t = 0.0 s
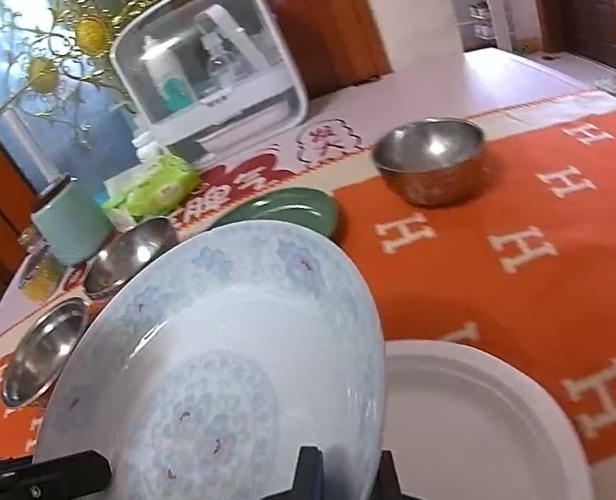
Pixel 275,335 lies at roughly 16.2 centimeters from the camera.
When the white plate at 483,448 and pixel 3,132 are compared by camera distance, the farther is pixel 3,132.
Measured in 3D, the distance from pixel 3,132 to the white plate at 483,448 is 101.3 centimeters.
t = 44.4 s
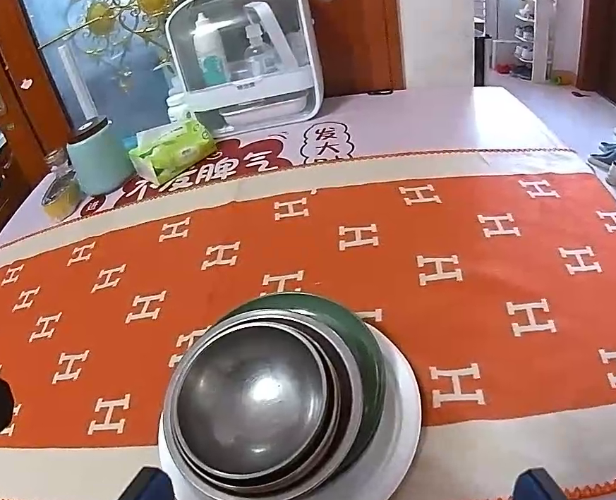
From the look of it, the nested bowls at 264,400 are 28.0 centimeters from the camera.
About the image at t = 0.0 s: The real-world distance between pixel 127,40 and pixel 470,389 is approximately 70.0 centimeters.
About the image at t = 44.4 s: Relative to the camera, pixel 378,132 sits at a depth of 73.9 centimeters.
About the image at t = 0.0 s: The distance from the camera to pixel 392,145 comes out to 42.9 centimeters.
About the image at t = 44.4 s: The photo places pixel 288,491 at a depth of 25.0 centimeters.
